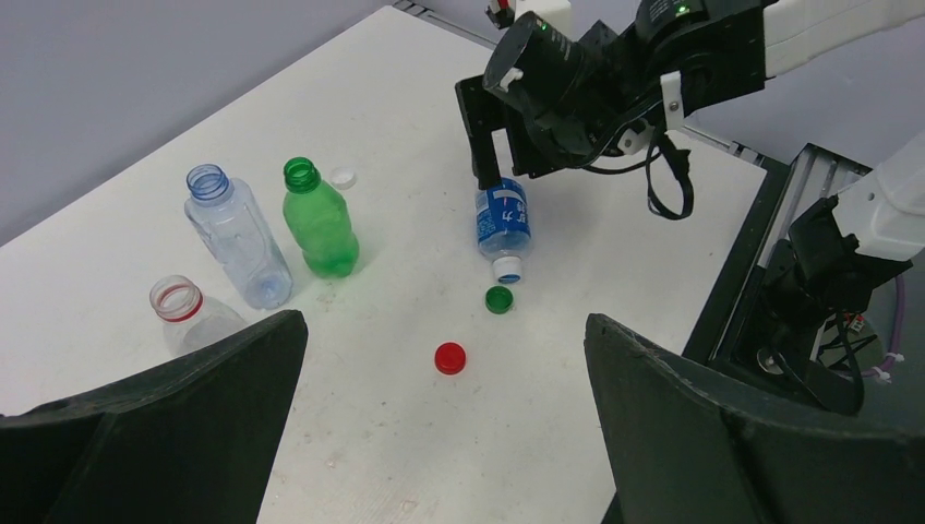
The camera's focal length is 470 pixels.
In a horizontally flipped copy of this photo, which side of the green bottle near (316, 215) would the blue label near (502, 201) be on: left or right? left
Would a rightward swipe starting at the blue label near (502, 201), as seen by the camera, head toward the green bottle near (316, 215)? no
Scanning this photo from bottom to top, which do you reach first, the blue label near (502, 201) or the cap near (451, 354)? the cap
